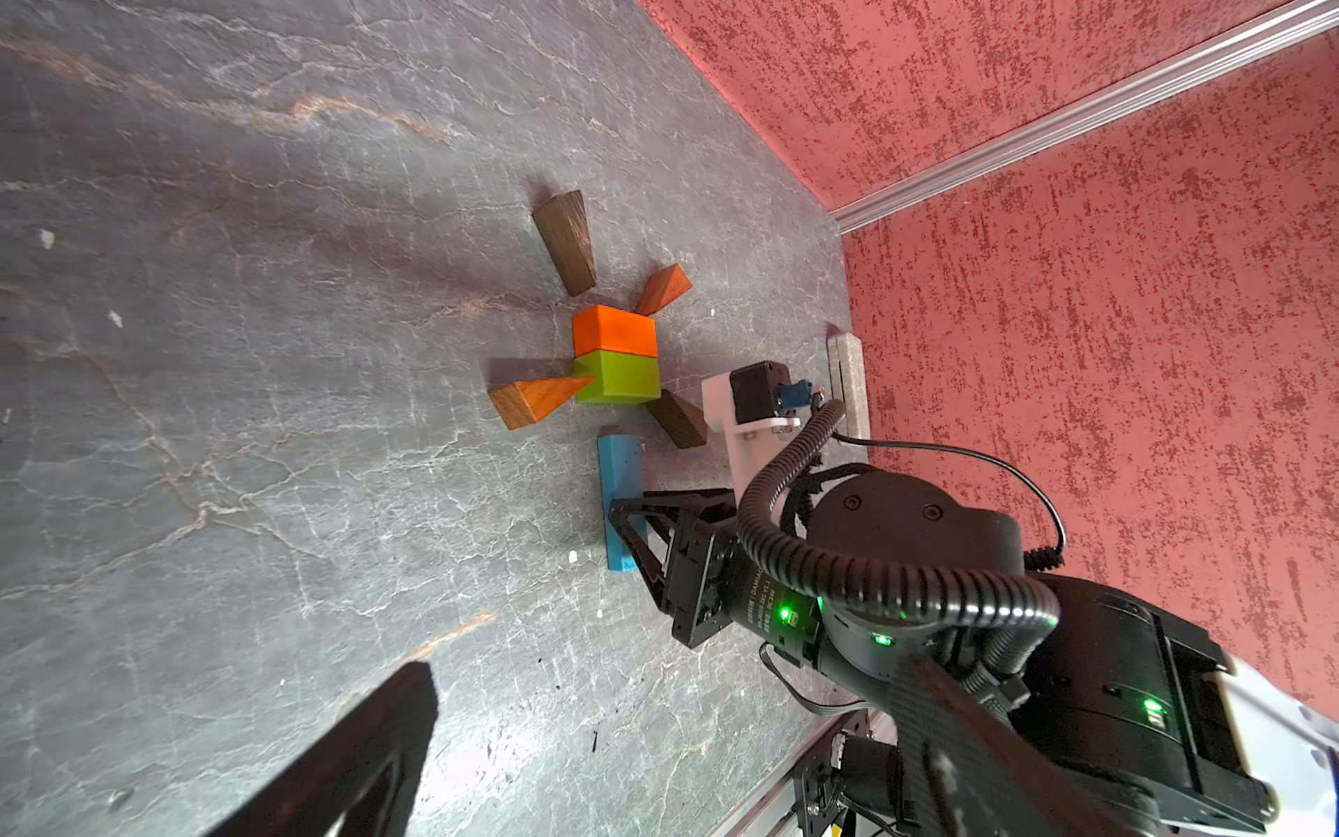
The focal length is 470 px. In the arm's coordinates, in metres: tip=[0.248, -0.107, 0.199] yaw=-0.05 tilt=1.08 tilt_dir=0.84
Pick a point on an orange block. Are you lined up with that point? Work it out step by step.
Orange block: pixel (615, 330)
Spot straight below the gripper: (348, 616)
Offset right in the picture ≈ 0.128 m
Offset up in the picture ≈ 0.170 m
Picture right, in the arm's axes = (cos(yaw), sin(yaw)) = (cos(-0.05), sin(-0.05)) = (0.999, -0.050)
Picture up, in the arm's axes = (-sin(yaw), cos(yaw)) = (0.050, 0.999)
Move = offset right × picture right + offset up × picture up = 0.128 × (0.999, -0.050) + 0.170 × (0.050, 0.999) = (0.136, 0.163) m
New position = tip + move = (0.248, -0.107) + (0.136, 0.163) = (0.384, 0.056) m
Length of the move = √(0.136² + 0.163²) = 0.212 m
Lined up (within 0.02 m)? 0.212 ≥ 0.02, so no
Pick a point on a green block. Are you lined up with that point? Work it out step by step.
Green block: pixel (619, 376)
Spot straight below the gripper: (348, 616)
Offset right in the picture ≈ 0.134 m
Offset up in the picture ≈ 0.139 m
Picture right, in the arm's axes = (cos(yaw), sin(yaw)) = (cos(-0.05), sin(-0.05)) = (0.999, -0.050)
Picture up, in the arm's axes = (-sin(yaw), cos(yaw)) = (0.050, 0.999)
Move = offset right × picture right + offset up × picture up = 0.134 × (0.999, -0.050) + 0.139 × (0.050, 0.999) = (0.141, 0.132) m
New position = tip + move = (0.248, -0.107) + (0.141, 0.132) = (0.389, 0.025) m
Length of the move = √(0.141² + 0.132²) = 0.193 m
Lined up (within 0.02 m)? 0.193 ≥ 0.02, so no
